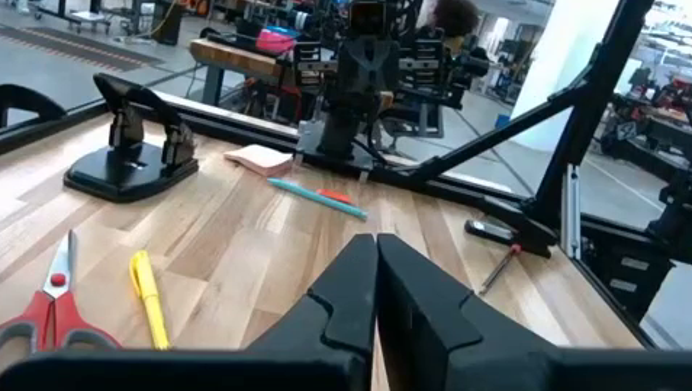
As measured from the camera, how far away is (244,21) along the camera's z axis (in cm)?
199.6

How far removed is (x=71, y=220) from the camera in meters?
0.432

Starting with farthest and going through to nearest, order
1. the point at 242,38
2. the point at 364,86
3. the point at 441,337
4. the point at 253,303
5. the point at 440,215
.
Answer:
the point at 242,38
the point at 440,215
the point at 364,86
the point at 253,303
the point at 441,337

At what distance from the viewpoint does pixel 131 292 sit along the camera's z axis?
1.201 ft

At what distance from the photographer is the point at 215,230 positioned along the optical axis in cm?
49.1

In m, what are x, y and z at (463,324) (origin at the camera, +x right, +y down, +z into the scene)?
(0.016, 0.018, 0.066)

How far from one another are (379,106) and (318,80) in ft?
0.334

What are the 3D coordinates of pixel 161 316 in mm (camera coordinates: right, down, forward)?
(-136, 89, 347)

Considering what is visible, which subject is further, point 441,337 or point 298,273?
point 298,273

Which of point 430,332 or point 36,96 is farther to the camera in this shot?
point 36,96

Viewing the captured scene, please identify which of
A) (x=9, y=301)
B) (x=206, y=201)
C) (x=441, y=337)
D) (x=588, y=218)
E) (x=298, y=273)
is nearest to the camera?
(x=441, y=337)

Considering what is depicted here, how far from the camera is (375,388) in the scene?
1.134 feet

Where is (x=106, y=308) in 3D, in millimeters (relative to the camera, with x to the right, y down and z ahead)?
(-176, 83, 344)

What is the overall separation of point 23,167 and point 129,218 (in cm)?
14.8

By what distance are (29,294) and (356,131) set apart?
1.695 feet

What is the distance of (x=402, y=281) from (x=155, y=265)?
37.3 cm

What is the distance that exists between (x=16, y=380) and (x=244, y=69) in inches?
71.00

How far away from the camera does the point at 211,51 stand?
5.642ft

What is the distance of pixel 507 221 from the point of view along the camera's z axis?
0.714 metres

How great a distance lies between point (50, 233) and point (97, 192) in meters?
0.087

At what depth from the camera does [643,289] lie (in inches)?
32.27

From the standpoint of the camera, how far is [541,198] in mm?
774

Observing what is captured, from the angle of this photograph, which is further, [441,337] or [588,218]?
[588,218]
